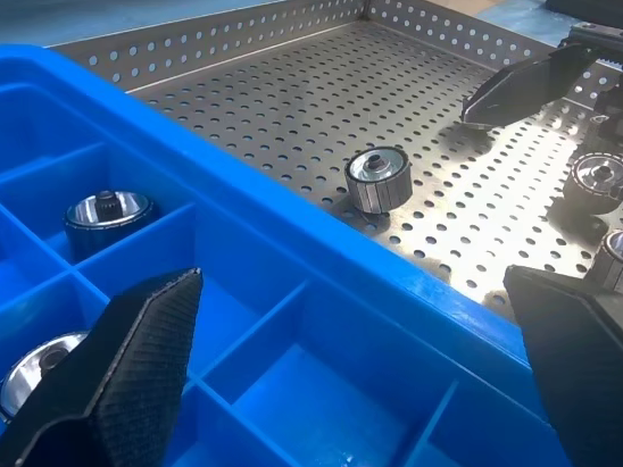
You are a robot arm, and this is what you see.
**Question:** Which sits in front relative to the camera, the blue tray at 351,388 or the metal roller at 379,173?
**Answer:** blue tray

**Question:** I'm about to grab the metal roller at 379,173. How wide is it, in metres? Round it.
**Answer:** 0.03

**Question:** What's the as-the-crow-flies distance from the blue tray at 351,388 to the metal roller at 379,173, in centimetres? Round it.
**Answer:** 12

